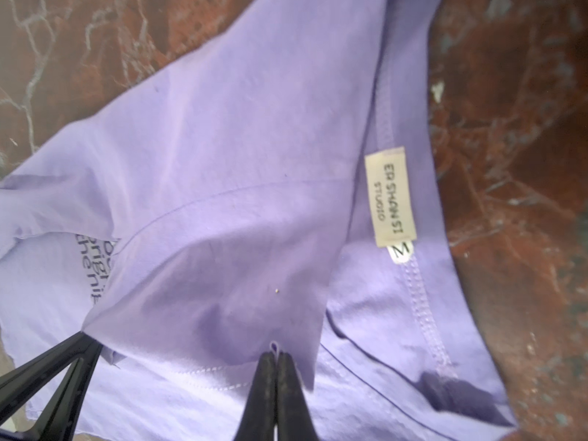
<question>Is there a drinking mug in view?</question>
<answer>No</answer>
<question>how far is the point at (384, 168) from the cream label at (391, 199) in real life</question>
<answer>Measured point to point, the cream label at (391, 199) and the point at (384, 168) are 0.5 in apart.</answer>
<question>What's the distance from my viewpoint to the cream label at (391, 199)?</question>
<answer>The cream label at (391, 199) has a depth from the camera of 4.6 in.</answer>
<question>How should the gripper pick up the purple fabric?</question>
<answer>Pinch a raised fold gently and lift slowly so the cloth doesn't snag or stretch.</answer>
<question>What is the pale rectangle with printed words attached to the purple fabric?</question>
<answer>A clothing label</answer>
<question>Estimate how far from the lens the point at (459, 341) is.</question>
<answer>The depth at the point at (459, 341) is 4.7 in.</answer>
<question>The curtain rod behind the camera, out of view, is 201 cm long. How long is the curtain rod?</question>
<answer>201 cm</answer>
